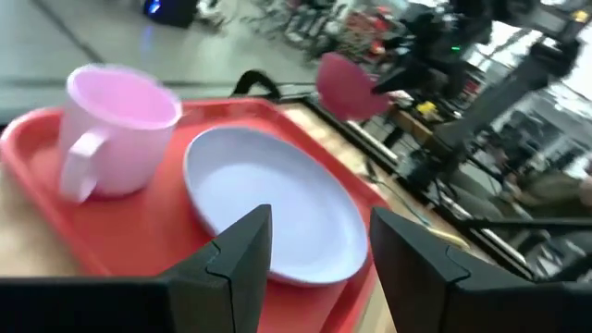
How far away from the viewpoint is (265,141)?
470 millimetres

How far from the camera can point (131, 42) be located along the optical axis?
260.8cm

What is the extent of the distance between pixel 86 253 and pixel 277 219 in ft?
0.696

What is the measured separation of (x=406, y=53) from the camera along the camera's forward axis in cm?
48.0

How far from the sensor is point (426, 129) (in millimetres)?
1767

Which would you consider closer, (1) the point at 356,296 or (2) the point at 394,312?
(2) the point at 394,312

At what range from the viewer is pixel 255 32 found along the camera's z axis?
16.740ft

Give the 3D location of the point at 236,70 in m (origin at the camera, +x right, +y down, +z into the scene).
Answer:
(-0.719, -1.144, 3.475)

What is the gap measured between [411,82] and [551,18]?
0.285m

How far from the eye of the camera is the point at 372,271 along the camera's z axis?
374 millimetres

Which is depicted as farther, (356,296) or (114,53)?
(114,53)

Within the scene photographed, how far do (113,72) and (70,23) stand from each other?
275.9 cm

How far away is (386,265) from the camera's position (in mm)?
90

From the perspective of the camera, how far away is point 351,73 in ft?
1.644

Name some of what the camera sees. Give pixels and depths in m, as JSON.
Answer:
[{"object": "mug", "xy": [117, 129], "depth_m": 0.228}]

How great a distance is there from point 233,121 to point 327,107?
0.560ft

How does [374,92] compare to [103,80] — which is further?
[374,92]

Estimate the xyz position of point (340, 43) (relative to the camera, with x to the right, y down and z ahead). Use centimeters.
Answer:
(67.2, -197.1, 469.8)
